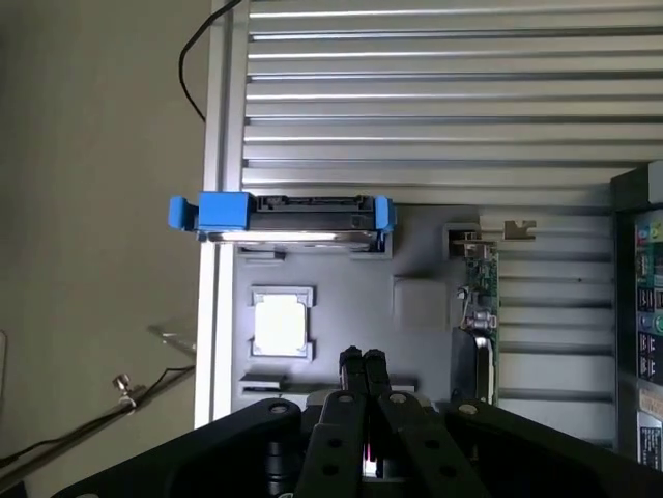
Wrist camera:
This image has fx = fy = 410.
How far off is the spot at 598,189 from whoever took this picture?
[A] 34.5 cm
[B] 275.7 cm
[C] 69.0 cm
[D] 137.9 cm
[A] 34.5 cm
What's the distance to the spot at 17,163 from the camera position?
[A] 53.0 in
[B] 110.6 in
[A] 53.0 in
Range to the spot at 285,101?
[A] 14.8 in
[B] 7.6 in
[A] 14.8 in
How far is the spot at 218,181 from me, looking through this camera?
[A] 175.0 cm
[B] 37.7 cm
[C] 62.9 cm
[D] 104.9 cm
[B] 37.7 cm
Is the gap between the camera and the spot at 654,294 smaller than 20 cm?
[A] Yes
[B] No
[B] No
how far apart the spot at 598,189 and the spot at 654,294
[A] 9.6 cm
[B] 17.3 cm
[A] 9.6 cm
